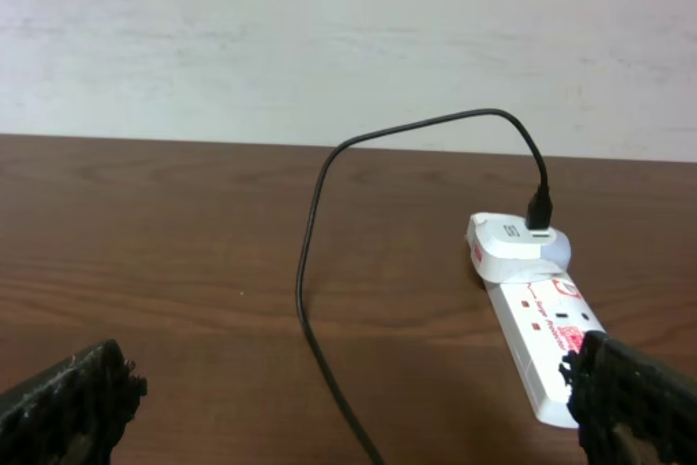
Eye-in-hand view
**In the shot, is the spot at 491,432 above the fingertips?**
No

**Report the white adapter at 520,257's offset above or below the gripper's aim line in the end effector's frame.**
9.2 centimetres down

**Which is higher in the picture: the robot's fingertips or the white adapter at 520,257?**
The white adapter at 520,257

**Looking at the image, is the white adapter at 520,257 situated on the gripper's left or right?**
Right

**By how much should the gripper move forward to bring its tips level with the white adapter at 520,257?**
21.3 centimetres

